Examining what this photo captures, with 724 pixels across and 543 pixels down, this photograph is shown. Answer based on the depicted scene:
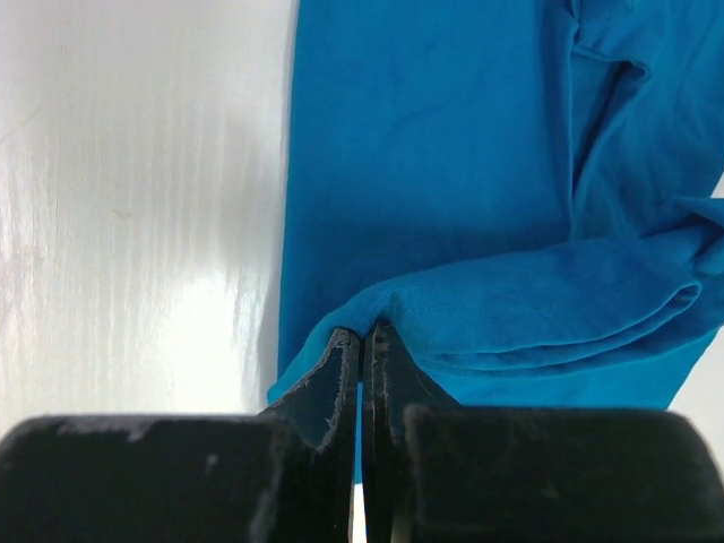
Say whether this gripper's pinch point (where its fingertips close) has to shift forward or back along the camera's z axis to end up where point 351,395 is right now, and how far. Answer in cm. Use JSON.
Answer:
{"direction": "back", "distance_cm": 6.1}

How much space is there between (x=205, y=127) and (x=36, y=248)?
0.239ft

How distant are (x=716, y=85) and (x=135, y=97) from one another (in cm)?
26.8

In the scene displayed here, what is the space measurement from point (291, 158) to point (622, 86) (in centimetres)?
15.1

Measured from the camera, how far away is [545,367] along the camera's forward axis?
176mm

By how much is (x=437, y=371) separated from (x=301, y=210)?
86 millimetres

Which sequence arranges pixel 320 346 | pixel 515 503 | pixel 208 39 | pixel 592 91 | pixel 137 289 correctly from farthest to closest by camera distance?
1. pixel 592 91
2. pixel 137 289
3. pixel 208 39
4. pixel 320 346
5. pixel 515 503

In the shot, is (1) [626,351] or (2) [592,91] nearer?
(1) [626,351]

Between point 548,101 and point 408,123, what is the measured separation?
0.211 feet

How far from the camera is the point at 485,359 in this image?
6.17 inches

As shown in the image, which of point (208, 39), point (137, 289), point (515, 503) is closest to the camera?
point (515, 503)

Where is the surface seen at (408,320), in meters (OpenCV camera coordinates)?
(0.014, 0.015, 0.144)

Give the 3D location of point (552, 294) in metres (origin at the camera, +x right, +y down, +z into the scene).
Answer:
(0.068, 0.008, 0.171)

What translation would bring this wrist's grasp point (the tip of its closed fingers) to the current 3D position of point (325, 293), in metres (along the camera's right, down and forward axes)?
(-0.017, -0.009, 0.061)

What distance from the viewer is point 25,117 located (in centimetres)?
16.1

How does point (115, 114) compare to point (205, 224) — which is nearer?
point (115, 114)

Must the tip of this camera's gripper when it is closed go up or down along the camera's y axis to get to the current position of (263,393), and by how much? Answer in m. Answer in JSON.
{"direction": "down", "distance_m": 0.036}

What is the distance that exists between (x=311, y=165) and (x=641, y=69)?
0.489 feet

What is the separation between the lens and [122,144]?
172mm

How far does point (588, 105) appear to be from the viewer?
0.710 ft

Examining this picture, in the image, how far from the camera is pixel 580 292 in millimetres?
173

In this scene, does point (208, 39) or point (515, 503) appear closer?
point (515, 503)

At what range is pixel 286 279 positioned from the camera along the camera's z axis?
20.6 cm

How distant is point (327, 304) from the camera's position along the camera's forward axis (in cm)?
21.1

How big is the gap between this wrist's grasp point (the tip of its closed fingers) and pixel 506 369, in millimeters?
54

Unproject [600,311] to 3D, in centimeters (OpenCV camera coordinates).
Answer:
(8.5, 1.4, 17.0)

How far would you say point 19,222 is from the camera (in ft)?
0.559
